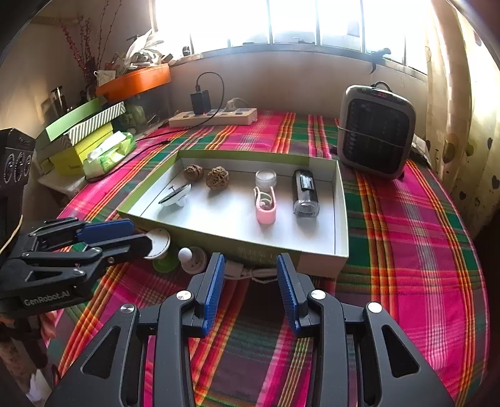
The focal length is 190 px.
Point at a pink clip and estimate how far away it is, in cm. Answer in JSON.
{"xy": [264, 201], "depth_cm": 21.0}
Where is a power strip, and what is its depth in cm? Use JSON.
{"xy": [245, 116], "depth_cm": 42.2}
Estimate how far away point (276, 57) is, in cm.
43.0
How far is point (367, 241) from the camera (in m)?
0.174
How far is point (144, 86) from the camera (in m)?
0.434
